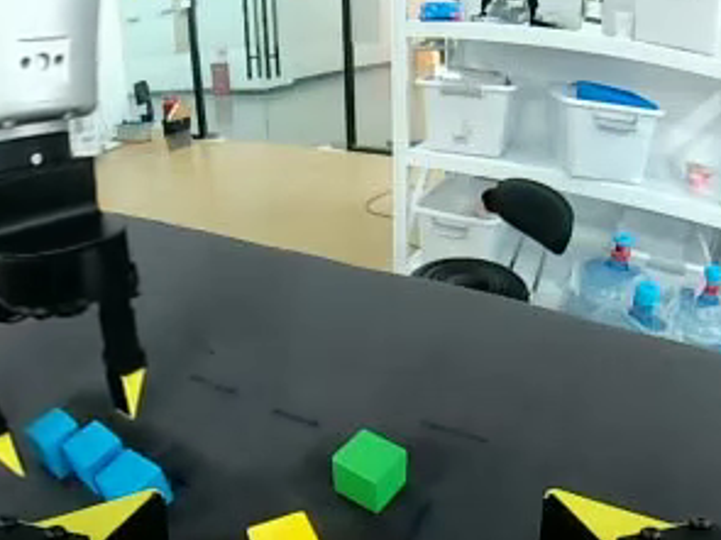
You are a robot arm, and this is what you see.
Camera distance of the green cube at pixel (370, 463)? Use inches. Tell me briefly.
11 inches, roughly.
